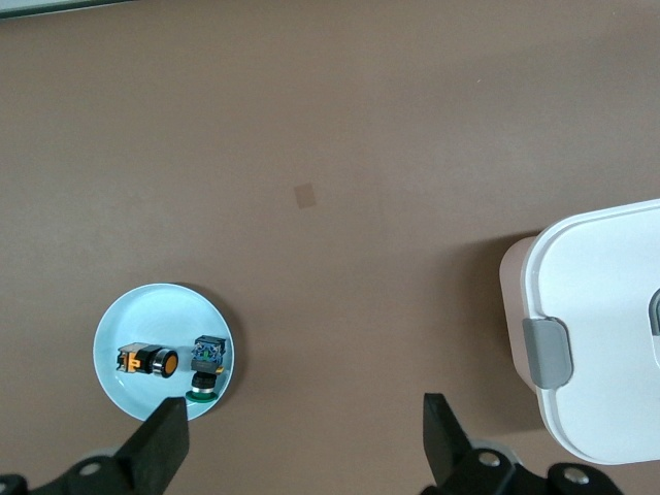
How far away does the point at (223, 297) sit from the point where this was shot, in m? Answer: 0.526
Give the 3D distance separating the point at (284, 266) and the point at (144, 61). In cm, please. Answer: 32.5
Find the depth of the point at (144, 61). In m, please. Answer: 0.518
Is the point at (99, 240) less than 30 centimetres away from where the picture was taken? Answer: no
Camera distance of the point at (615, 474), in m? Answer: 0.507
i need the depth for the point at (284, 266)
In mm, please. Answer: 521
